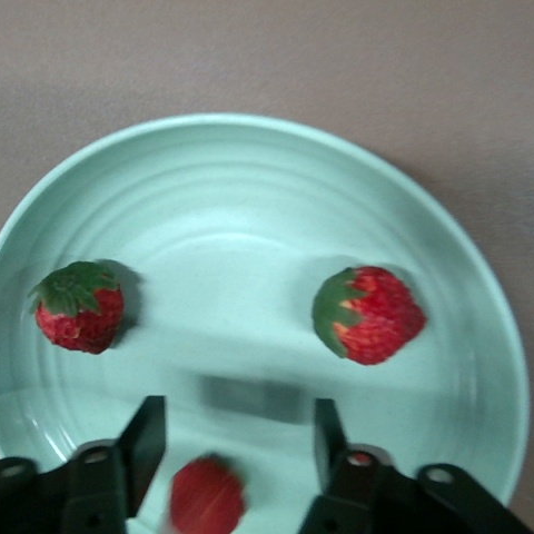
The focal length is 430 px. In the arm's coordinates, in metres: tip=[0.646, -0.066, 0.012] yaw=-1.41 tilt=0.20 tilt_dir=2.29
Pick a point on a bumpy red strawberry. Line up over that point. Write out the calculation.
Bumpy red strawberry: pixel (207, 505)
Where the gripper would land: (245, 420)
Gap right in the picture ~ -0.013 m
Gap up in the picture ~ -0.028 m
Picture right, in the arm's axes = (cos(yaw), sin(yaw)) = (cos(-1.41), sin(-1.41)) = (0.160, -0.987)
Picture up, in the arm's axes = (-sin(yaw), cos(yaw)) = (0.987, 0.160)
Move = gap right * picture right + gap up * picture up = -0.013 * (0.160, -0.987) + (-0.028) * (0.987, 0.160) = (-0.030, 0.008) m
Goal = tip + move = (0.646, -0.066) + (-0.030, 0.008) = (0.616, -0.058) m
Length of the move = sqrt((-0.030)**2 + 0.008**2) = 0.031 m
Lined up to begin with (within 0.02 m)? 0.031 >= 0.02, so no
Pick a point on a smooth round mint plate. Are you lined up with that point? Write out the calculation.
Smooth round mint plate: pixel (221, 217)
Where the gripper would land: (245, 420)
Gap right in the picture ~ -0.006 m
Gap up in the picture ~ 0.082 m
Picture right, in the arm's axes = (cos(yaw), sin(yaw)) = (cos(-1.41), sin(-1.41)) = (0.160, -0.987)
Picture up, in the arm's axes = (-sin(yaw), cos(yaw)) = (0.987, 0.160)
Move = gap right * picture right + gap up * picture up = -0.006 * (0.160, -0.987) + 0.082 * (0.987, 0.160) = (0.080, 0.019) m
Goal = tip + move = (0.646, -0.066) + (0.080, 0.019) = (0.726, -0.047) m
Length of the move = sqrt(0.080**2 + 0.019**2) = 0.082 m
Lined up (within 0.02 m)? 0.082 >= 0.02, so no
